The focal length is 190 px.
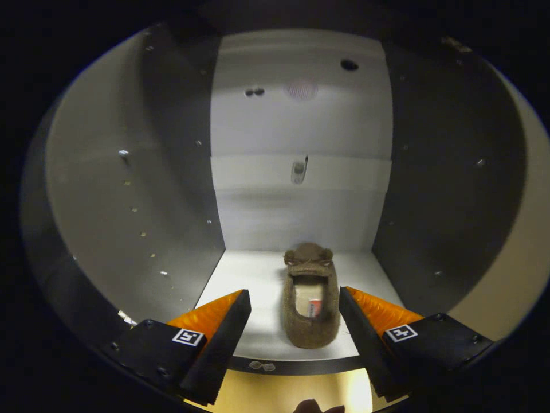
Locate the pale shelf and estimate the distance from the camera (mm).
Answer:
(260, 276), 331 mm

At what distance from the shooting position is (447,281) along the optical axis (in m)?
0.134

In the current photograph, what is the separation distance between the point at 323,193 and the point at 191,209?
0.769 feet

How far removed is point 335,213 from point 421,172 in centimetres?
18.9

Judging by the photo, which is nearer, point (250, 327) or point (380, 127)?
point (250, 327)

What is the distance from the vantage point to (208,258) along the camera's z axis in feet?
1.069

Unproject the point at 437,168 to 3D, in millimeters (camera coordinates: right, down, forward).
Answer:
(207, -60, 170)

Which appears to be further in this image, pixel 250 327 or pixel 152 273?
pixel 250 327

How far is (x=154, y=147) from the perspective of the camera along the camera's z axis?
0.587 feet

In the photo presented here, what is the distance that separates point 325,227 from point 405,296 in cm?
22.3

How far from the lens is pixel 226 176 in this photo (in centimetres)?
34.9

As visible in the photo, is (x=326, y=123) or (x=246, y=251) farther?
(x=246, y=251)

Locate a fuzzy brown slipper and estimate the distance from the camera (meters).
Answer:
(311, 297), 0.251 meters

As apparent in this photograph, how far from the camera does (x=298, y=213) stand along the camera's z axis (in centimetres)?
36.5

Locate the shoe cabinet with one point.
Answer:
(113, 200)

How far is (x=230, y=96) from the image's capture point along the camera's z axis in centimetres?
28.5

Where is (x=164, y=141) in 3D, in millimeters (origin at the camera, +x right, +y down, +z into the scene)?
(-142, -95, 195)

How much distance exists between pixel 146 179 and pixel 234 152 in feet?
0.613

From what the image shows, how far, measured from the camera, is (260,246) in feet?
1.340

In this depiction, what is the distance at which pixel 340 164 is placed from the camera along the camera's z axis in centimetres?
31.5
